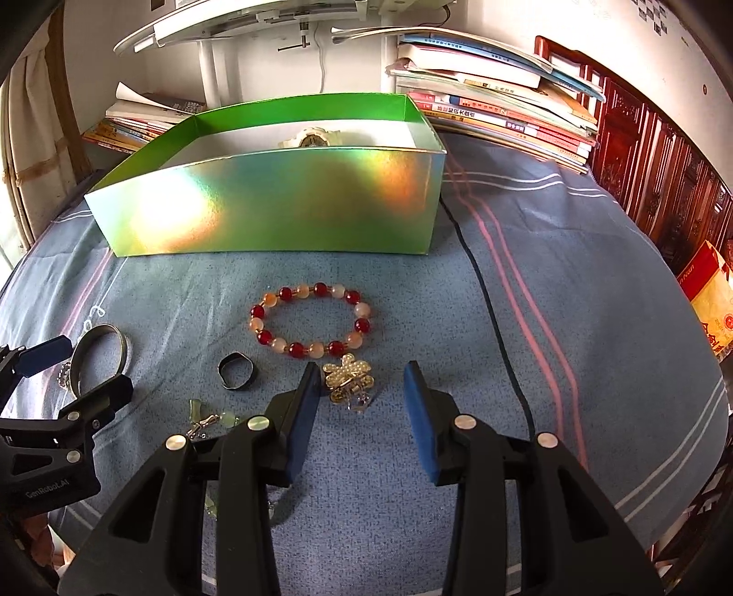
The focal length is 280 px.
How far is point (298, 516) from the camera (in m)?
0.087
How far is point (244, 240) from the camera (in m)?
0.177
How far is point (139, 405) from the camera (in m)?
0.112
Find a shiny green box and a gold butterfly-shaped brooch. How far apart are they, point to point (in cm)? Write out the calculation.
Shiny green box: pixel (212, 184), depth ≈ 14.2 cm
Gold butterfly-shaped brooch: pixel (347, 381), depth ≈ 11.8 cm
Difference in the image plane ≈ 13.3 cm
Depth difference = 14.2 − 11.8 = 2.4 cm
Distance = √(difference in the image plane² + depth difference²) = √(13.3² + 2.4²) = 13.5 cm
